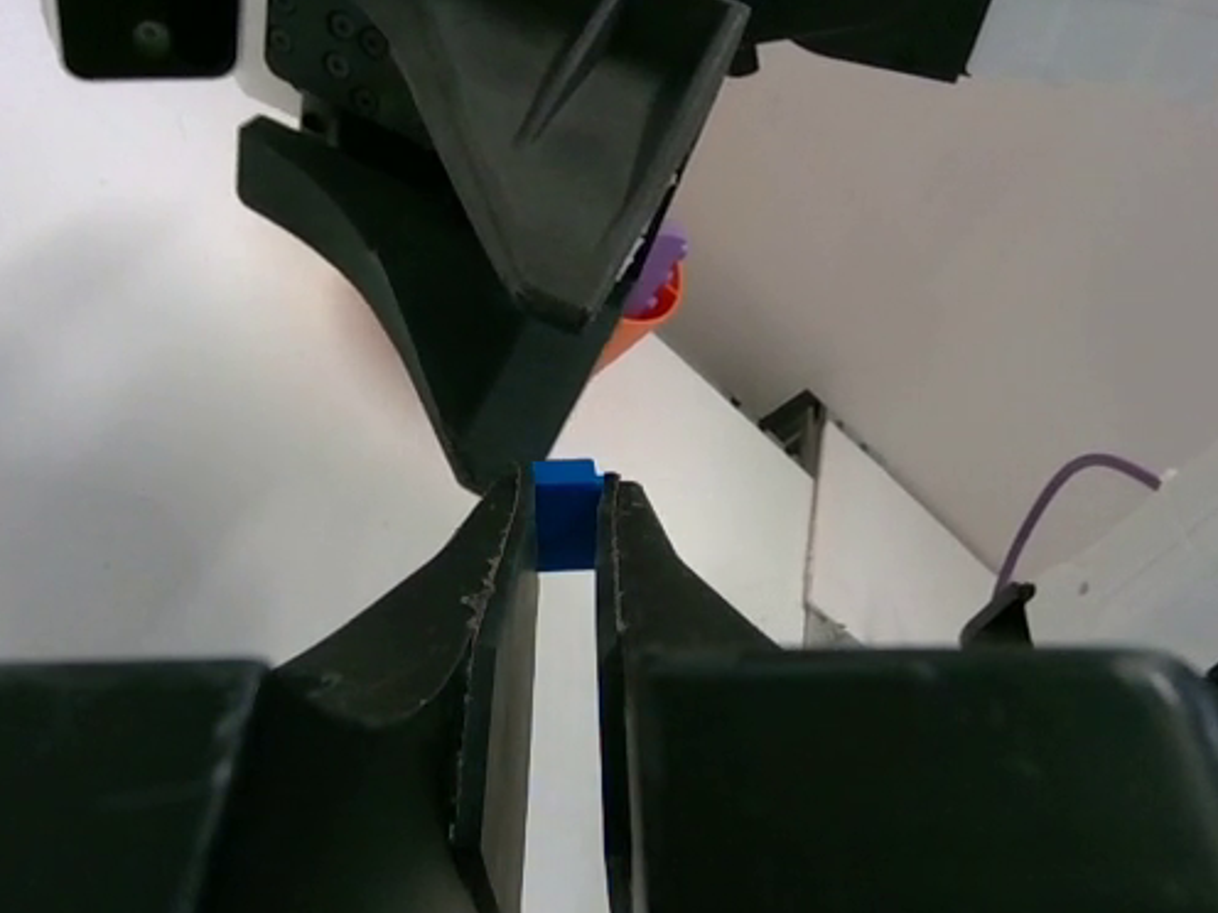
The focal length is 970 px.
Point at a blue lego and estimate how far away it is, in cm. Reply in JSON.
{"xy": [568, 487], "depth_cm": 14.7}
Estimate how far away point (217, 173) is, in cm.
47.5
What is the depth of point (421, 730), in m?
0.062
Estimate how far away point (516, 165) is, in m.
0.151
